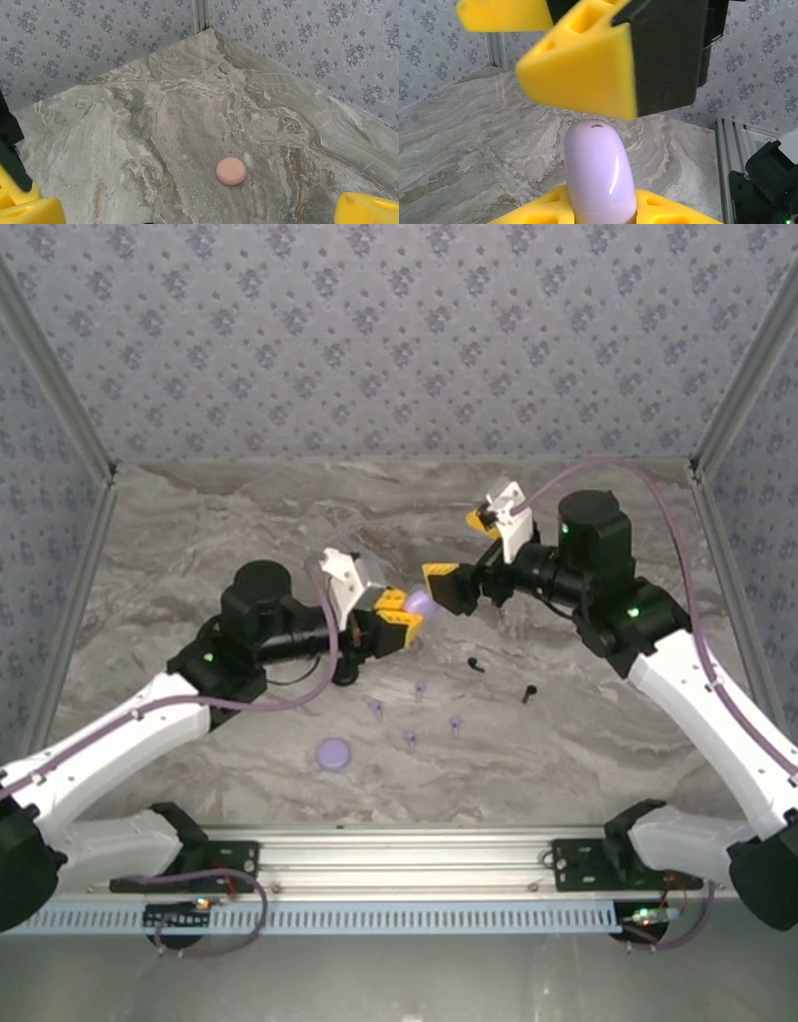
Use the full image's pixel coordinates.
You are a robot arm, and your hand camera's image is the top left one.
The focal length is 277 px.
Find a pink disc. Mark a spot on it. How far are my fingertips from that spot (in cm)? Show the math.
Where the fingertips would meet: at (199, 208), depth ≈ 9.3 cm
Pink disc: at (230, 170), depth ≈ 45.8 cm
Ahead = object depth - fingertip depth = 45.8 - 9.3 = 36.5 cm
Right of the fingertips ≈ 5.5 cm
Down from the fingertips ≈ 7.5 cm
Total distance = sqrt(ahead^2 + right^2 + down^2) = sqrt(36.5^2 + 5.5^2 + 7.5^2) = 37.7 cm
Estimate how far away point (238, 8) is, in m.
0.756
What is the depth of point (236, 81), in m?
0.661
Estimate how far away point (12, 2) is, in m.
0.585
